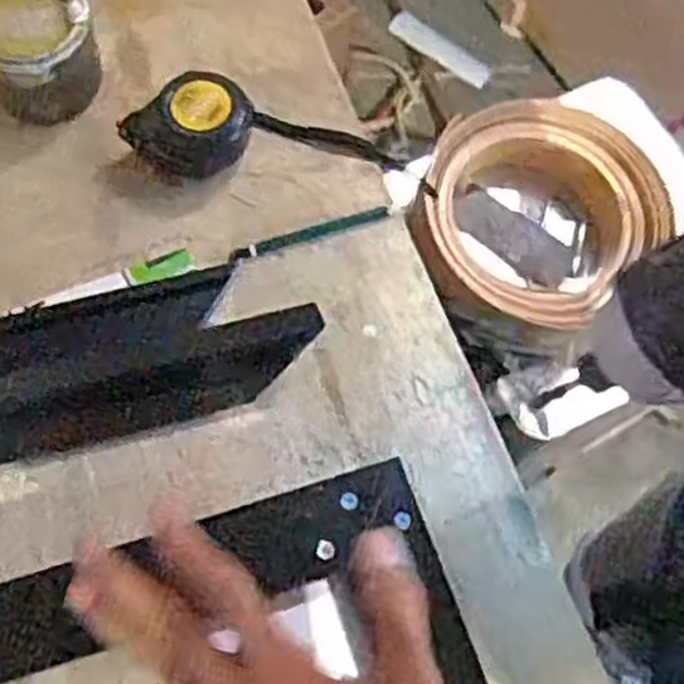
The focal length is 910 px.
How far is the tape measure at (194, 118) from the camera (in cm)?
54.6
